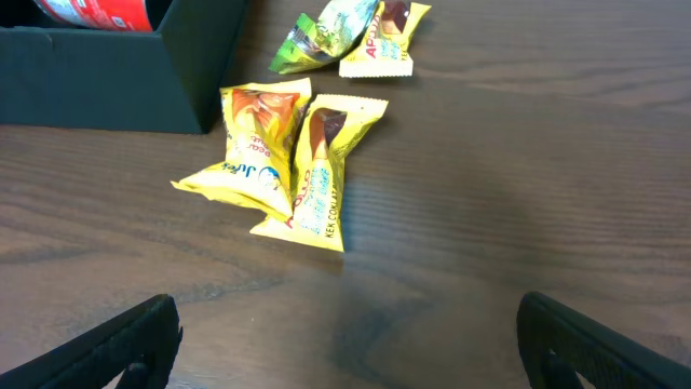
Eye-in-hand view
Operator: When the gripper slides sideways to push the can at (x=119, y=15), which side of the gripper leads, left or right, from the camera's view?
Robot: left
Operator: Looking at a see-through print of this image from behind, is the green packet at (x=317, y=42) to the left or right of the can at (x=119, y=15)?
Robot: left
